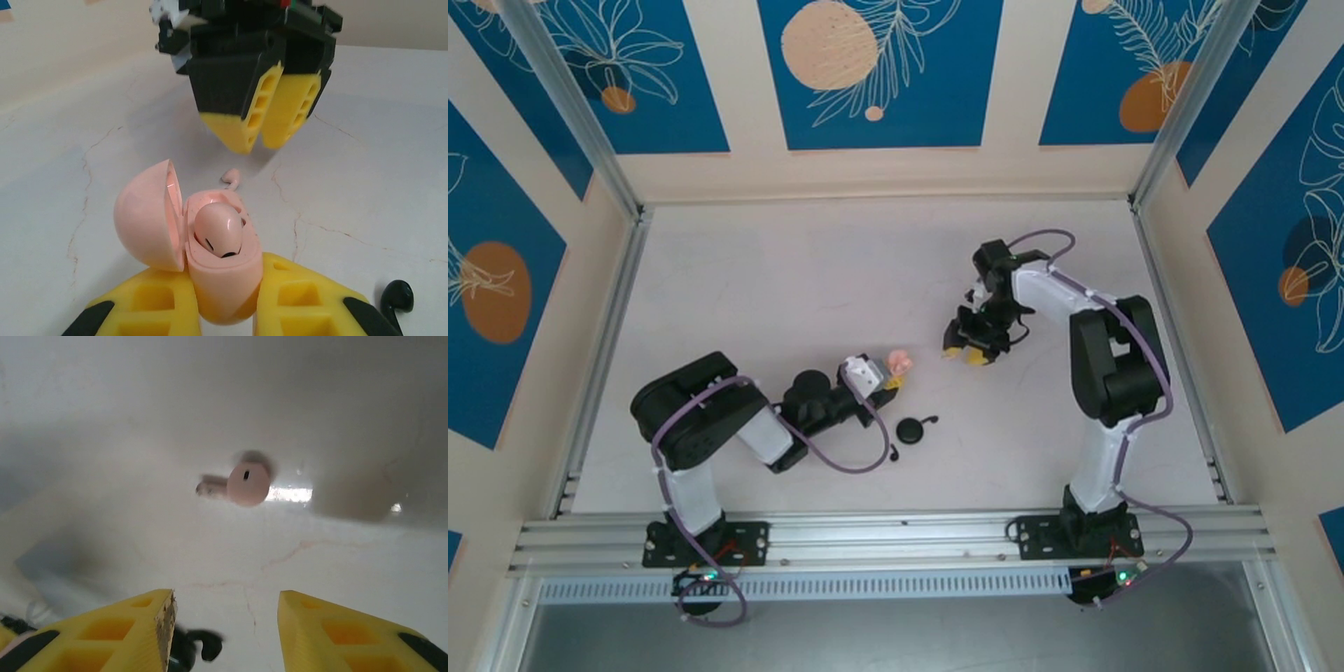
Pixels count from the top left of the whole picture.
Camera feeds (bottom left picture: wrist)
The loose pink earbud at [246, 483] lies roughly 1.7 in from the fingertips.
